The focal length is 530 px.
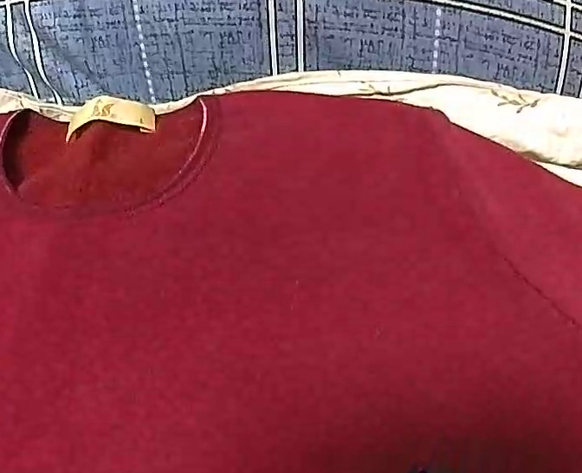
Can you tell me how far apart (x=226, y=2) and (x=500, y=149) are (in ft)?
0.496

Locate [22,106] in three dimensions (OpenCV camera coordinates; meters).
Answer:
(-0.147, -0.078, 0.269)

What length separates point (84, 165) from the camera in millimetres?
221

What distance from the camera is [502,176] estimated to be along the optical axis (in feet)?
0.695

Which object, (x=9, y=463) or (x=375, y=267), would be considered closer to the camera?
(x=9, y=463)

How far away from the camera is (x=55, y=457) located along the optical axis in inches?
4.58

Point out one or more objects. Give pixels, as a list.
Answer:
- dark red sweater [167,329]

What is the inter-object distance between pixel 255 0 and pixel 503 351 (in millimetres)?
203

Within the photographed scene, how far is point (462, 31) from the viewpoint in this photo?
0.824 feet

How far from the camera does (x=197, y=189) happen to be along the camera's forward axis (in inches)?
7.79

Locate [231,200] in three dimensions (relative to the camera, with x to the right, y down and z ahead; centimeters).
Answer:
(-2.1, -1.3, 19.2)

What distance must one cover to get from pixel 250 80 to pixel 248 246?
13.2 centimetres

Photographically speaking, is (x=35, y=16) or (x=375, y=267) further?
(x=35, y=16)

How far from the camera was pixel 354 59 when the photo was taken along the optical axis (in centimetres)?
26.4

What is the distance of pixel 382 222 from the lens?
18.4 centimetres

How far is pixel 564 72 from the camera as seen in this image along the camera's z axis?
250mm

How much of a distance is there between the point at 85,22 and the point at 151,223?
0.155 metres

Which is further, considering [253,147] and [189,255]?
[253,147]
